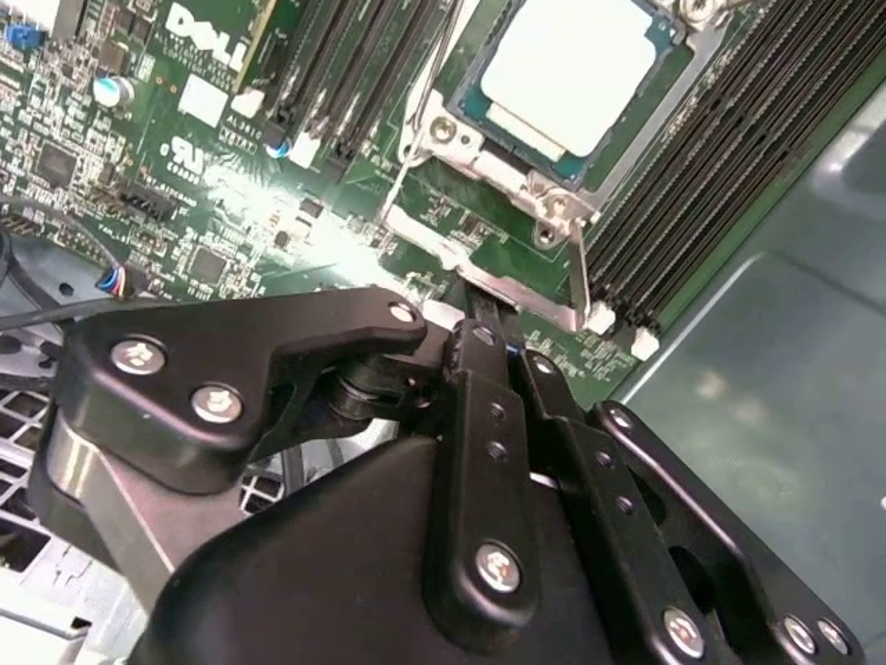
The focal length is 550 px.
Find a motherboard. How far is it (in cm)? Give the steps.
Location: (573, 158)
Edges: (39, 202), (773, 202)
Span in the image = 773 - 39 = 734 px
True span ≈ 26.3 cm
Distance = focal length × true span / span in the image = 550 × 26.3 / 734 = 19.7 cm
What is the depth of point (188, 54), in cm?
17.4
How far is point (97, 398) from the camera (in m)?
0.064
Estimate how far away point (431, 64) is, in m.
0.175
